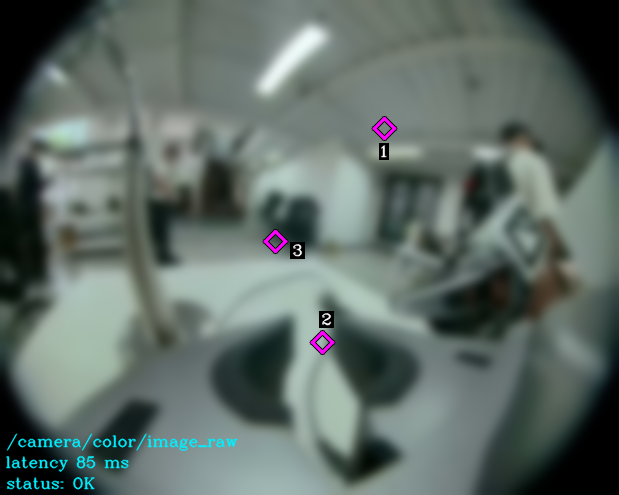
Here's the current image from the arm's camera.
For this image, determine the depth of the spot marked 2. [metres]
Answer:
The depth of the spot marked 2 is 0.22m.
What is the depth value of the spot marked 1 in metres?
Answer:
The spot marked 1 has a depth from the camera of 2.20m.
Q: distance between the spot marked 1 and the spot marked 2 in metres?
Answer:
The distance separating the spot marked 1 and the spot marked 2 is roughly 3.46m.
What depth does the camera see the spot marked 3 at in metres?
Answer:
The estimated depth of the spot marked 3 from the camera is 3.43m.
